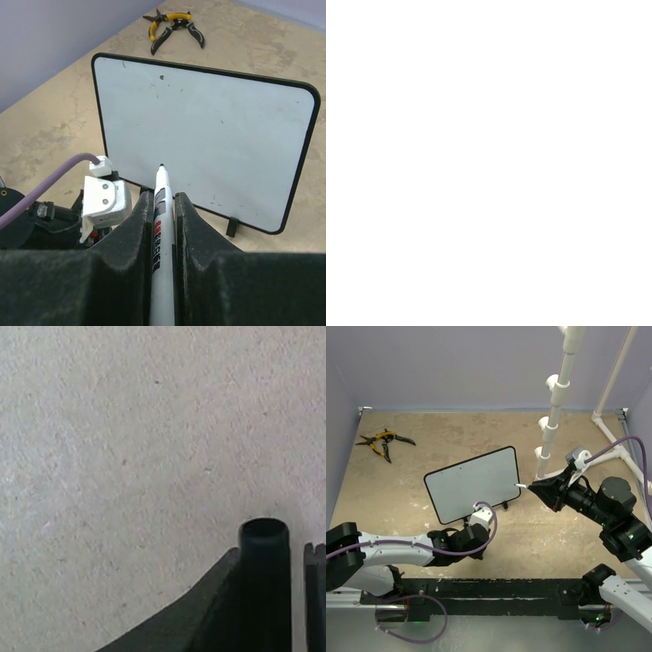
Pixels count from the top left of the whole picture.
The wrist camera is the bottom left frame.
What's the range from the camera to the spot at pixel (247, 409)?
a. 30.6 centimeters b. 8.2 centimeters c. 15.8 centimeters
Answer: c.
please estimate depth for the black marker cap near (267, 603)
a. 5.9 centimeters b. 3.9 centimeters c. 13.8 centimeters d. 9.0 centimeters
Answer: c.
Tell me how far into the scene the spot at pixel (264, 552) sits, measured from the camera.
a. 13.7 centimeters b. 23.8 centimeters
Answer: a.
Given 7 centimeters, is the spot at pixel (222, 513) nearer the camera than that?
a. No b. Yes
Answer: a.
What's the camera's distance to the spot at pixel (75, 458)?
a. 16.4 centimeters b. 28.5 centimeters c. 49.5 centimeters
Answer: a.
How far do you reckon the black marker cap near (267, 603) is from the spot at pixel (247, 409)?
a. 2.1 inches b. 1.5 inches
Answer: a.
